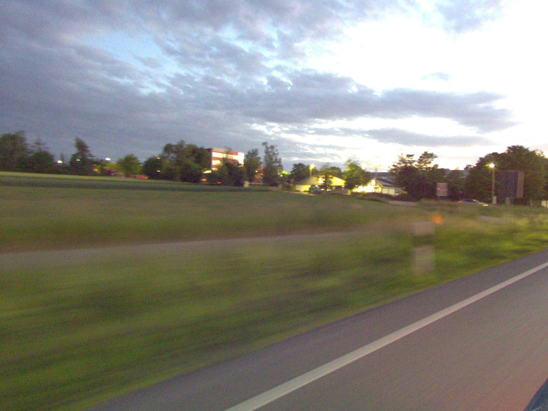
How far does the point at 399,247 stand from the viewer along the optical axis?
9.19 metres

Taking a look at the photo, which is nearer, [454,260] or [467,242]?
[454,260]

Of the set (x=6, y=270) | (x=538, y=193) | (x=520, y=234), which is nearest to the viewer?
(x=6, y=270)

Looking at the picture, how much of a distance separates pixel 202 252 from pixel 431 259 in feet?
18.1

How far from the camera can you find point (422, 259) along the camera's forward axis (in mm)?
8529

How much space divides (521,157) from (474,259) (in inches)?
3008

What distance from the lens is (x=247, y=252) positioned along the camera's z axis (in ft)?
21.6

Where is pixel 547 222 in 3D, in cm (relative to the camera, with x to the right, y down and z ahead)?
(1646, 98, 1996)

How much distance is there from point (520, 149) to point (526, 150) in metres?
1.66

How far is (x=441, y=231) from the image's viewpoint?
1073cm

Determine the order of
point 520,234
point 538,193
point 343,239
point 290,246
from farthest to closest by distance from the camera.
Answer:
point 538,193 > point 520,234 > point 343,239 > point 290,246

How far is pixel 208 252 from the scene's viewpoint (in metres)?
6.75

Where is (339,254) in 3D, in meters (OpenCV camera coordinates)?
(1.48, 1.07, 7.73)

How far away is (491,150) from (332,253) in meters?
81.1

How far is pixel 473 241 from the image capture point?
12045mm

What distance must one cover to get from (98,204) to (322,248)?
19969 mm

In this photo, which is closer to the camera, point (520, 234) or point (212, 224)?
point (212, 224)

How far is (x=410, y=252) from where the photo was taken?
31.8ft

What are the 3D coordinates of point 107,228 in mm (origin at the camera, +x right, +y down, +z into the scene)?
(-4759, 621, 10089)

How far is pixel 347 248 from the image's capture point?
325 inches

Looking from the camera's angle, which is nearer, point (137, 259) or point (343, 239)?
point (137, 259)

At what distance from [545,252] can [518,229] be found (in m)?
7.96

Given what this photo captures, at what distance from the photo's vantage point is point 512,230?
623 inches
